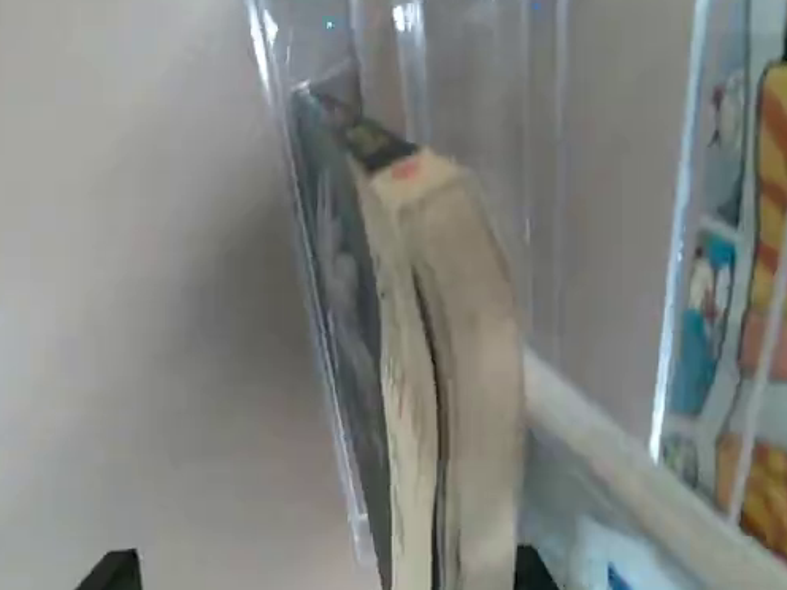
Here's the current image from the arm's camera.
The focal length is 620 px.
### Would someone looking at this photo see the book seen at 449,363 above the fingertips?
Yes.

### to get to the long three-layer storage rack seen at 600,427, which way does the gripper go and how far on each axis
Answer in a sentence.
The TCP reaches the long three-layer storage rack seen at 600,427 after a tool-frame translation of 7.5 centimeters to the right, 2.7 centimeters up and 2.0 centimeters forward.

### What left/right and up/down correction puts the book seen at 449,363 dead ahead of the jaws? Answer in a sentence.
You point straight at the book seen at 449,363 after moving 2.3 centimeters to the right and 5.6 centimeters up.

